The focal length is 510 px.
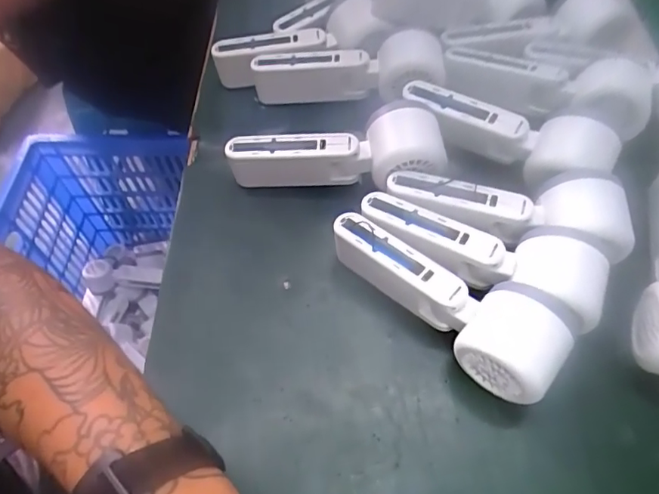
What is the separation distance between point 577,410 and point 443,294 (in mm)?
110

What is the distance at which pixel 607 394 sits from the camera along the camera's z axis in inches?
12.51

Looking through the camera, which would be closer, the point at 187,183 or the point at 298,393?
the point at 298,393

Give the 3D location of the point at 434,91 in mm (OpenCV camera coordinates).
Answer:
(83, -123, 401)

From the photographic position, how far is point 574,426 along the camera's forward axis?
311 mm

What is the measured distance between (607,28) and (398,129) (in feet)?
0.758

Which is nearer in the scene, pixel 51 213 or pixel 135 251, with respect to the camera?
pixel 51 213

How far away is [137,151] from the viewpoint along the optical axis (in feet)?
2.831

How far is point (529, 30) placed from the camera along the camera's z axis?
44.7cm

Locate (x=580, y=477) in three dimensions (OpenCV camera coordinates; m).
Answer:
(0.147, 0.136, 0.298)

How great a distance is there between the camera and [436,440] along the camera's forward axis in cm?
31.3

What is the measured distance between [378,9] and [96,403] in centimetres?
37.1

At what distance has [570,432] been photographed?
309 mm

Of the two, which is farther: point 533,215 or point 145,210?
point 145,210

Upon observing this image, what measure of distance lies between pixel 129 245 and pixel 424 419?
923 millimetres

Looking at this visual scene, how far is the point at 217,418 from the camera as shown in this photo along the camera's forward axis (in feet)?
1.052

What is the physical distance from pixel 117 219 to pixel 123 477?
2.866ft

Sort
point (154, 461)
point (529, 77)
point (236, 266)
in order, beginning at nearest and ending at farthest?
point (154, 461) → point (236, 266) → point (529, 77)

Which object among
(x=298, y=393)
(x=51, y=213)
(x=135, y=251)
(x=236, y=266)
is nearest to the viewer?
(x=298, y=393)

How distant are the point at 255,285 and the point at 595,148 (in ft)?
0.874

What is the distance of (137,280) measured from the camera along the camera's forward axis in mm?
991

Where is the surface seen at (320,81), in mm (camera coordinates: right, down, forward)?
(-8, -141, 434)

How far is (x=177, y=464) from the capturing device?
23.7 cm
